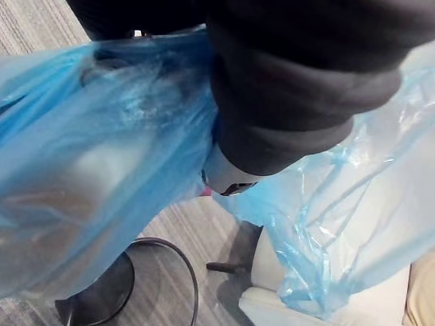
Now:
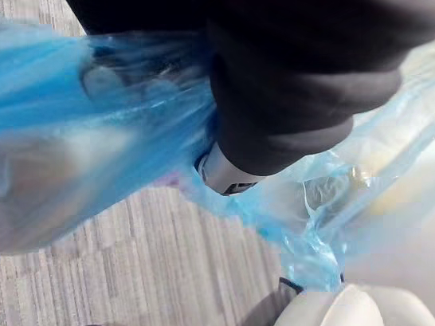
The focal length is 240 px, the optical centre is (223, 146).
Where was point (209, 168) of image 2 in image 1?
moved
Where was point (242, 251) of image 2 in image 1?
hidden
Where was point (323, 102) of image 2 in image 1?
on the gripper
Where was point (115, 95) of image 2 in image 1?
moved
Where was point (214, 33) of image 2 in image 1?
on the gripper
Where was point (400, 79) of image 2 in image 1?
on the gripper
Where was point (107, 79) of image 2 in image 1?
moved
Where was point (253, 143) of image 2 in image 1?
on the gripper
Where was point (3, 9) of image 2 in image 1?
out of view
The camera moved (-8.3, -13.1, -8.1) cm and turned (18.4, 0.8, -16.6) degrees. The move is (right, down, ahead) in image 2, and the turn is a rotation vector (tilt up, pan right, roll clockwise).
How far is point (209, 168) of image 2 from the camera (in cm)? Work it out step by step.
Match in image 1: it moved, so can't triangulate
Depth by eye ≈ 11.2 cm
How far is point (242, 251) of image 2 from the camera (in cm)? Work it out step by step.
Match in image 1: hidden, so can't triangulate
Depth by eye ≈ 100.1 cm
